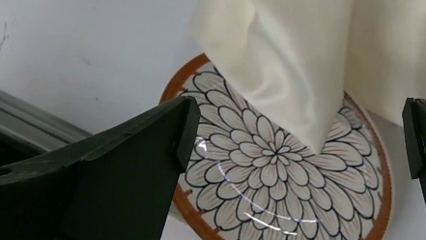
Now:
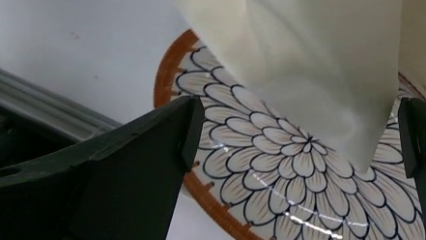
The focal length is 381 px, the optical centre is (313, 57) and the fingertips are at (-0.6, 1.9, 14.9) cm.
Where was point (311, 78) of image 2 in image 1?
[288, 89]
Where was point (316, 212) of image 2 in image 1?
[276, 218]
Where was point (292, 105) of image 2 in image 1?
[270, 107]
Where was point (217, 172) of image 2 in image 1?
[196, 181]
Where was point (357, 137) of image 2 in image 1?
[316, 127]
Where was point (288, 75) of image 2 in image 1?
[272, 88]
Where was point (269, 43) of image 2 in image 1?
[260, 65]
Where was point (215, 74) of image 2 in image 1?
[208, 95]
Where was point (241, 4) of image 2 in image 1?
[244, 39]
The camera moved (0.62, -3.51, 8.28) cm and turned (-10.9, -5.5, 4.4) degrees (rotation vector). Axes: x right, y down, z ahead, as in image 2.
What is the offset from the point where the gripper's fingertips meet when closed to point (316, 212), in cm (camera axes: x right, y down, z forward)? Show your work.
In image 1: (276, 218)
Lens distortion: small
Corrected for the turn = (276, 218) rotated by (10.9, 5.5, -4.4) degrees = (323, 139)
Disparity in y = 139 - 212 = -73 px
Pixels from centre = 139 - 57 = 82 px
Depth = (focal length * move down - pixels from centre * move ahead) / disparity = (381 * (-3.51) - 82 * 8.28) / (-73) = (-1337.31 - 678.96) / (-73) = -2016.27 / (-73) = 27.6 cm
Right of the camera = (x - centre x) * depth / focal length = (316 - 313) * 27.6 / 381 = 0.2 cm
Down from the camera = (y - centre y) * depth / focal length = (212 - 57) * 27.6 / 381 = 11.2 cm
Offset = (right, down, depth) - fingertips = (0.2, 11.2, 27.6) - (-0.6, 1.9, 14.9) = (0.8, 9.3, 12.7) cm
Between the fingers? no
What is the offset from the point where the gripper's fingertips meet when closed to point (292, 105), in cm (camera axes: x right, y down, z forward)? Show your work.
In image 1: (270, 107)
Lens distortion: small
Corrected for the turn = (270, 107) rotated by (10.9, 5.5, -4.4) degrees = (308, 36)
Disparity in y = 36 - 105 = -69 px
Pixels from centre = 36 - 57 = -21 px
Depth = (focal length * move down - pixels from centre * move ahead) / disparity = (381 * (-3.51) - (-21) * 8.28) / (-69) = (-1337.31 - (-173.88)) / (-69) = -1163.43 / (-69) = 16.9 cm
Right of the camera = (x - centre x) * depth / focal length = (292 - 313) * 16.9 / 381 = -0.9 cm
Down from the camera = (y - centre y) * depth / focal length = (105 - 57) * 16.9 / 381 = 2.1 cm
Offset = (right, down, depth) - fingertips = (-0.9, 2.1, 16.9) - (-0.6, 1.9, 14.9) = (-0.3, 0.2, 2.0) cm
Between the fingers? maybe
